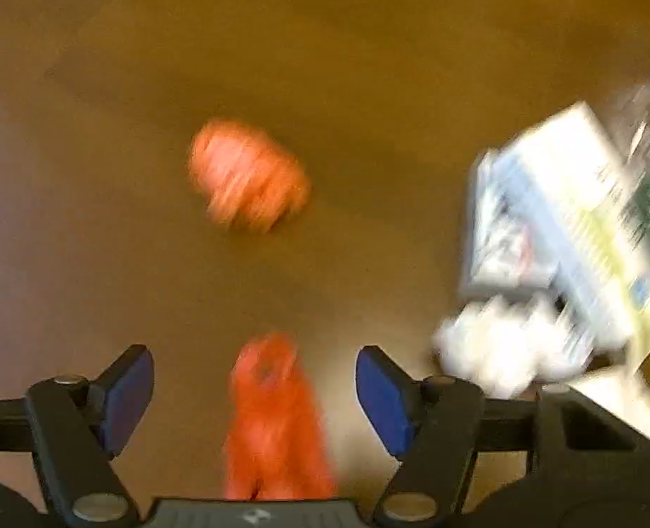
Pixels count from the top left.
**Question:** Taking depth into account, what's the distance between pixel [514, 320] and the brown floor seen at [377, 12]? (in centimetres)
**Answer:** 26.1

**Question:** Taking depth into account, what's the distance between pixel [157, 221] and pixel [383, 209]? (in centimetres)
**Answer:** 13.3

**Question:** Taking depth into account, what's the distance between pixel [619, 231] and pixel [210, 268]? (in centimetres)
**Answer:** 21.9

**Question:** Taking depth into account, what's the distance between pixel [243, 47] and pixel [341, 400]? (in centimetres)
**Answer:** 26.1

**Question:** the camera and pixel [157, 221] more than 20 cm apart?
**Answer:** yes

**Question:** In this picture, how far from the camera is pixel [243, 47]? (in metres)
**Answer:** 0.364

